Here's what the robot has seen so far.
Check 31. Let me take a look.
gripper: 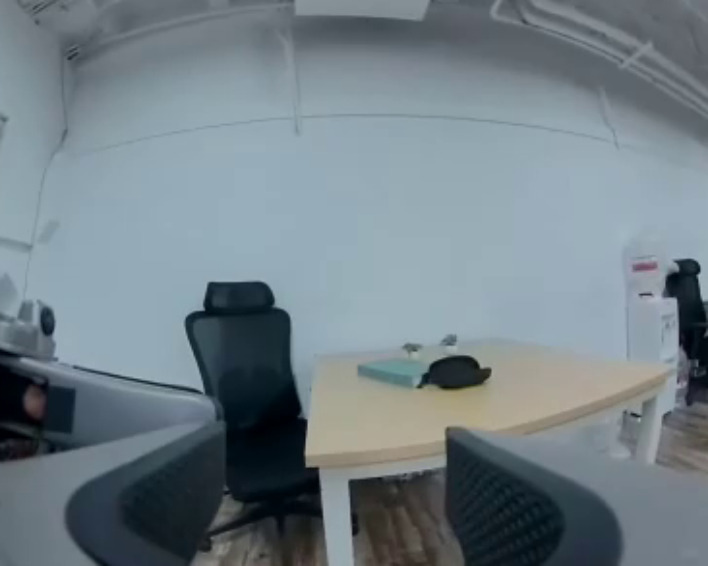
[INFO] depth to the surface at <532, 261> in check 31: 1.70m.
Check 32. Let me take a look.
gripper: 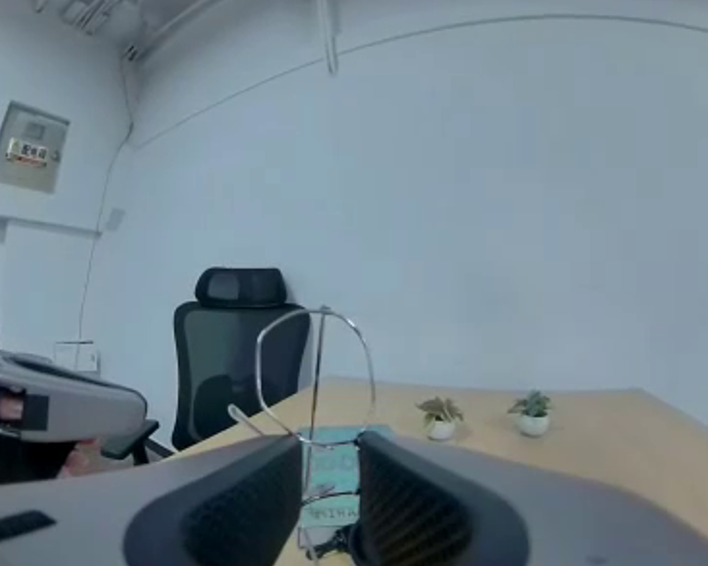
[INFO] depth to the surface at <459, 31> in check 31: 1.83m.
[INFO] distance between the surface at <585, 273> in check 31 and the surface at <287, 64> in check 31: 2.46m.
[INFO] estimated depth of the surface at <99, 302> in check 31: 1.40m.
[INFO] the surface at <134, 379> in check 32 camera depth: 1.58m.
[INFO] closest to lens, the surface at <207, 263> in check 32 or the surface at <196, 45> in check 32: The surface at <207, 263> in check 32.
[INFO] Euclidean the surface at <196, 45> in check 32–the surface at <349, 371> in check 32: 2.36m.
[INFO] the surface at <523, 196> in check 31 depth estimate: 1.73m.
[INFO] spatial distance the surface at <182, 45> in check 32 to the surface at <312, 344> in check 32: 2.38m.
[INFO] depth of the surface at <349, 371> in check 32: 1.05m.
